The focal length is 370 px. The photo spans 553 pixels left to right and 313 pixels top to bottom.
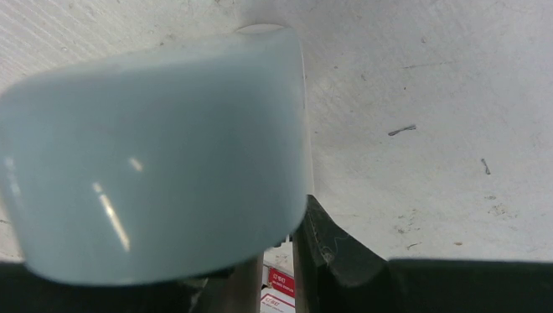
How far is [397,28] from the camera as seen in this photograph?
0.129m

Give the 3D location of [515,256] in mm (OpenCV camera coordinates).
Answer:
(159, 66, 236)

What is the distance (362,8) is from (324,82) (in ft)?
0.106

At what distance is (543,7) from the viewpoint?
12.2cm

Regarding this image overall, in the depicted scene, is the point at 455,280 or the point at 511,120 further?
the point at 511,120

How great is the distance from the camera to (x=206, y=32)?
0.133m

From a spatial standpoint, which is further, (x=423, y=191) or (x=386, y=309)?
(x=423, y=191)

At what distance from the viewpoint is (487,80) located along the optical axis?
143mm

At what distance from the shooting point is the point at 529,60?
136mm

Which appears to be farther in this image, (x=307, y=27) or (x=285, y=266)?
(x=285, y=266)

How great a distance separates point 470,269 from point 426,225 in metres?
0.197

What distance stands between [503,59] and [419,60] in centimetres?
3.2

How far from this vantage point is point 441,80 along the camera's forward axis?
0.472ft

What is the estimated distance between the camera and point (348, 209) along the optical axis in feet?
0.672

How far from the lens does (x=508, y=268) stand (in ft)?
0.107

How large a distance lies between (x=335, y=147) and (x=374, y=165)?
0.024 m

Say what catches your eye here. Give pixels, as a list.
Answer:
- blue lid [151,159]

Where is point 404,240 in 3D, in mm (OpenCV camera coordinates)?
(80, 52, 225)
